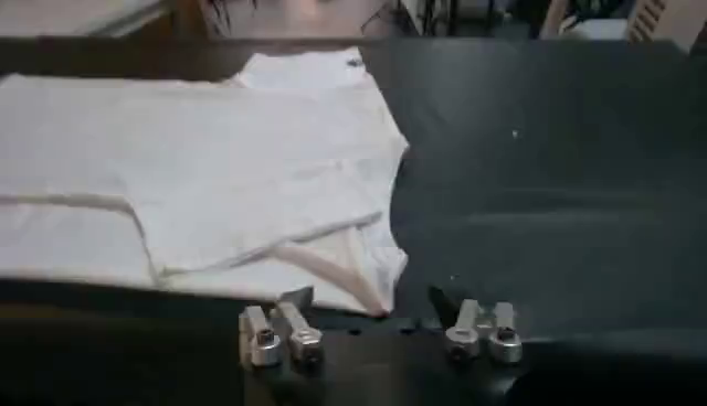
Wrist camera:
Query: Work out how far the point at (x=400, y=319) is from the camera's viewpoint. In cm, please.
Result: 24.5 centimetres
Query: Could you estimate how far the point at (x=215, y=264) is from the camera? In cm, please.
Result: 27.8 centimetres
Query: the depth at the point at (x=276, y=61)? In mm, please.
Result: 602 millimetres
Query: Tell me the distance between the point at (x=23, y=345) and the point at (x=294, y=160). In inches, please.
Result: 10.1 inches
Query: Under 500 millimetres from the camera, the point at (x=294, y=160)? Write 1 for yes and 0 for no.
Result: 1
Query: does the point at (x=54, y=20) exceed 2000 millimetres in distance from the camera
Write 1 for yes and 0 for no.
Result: 0
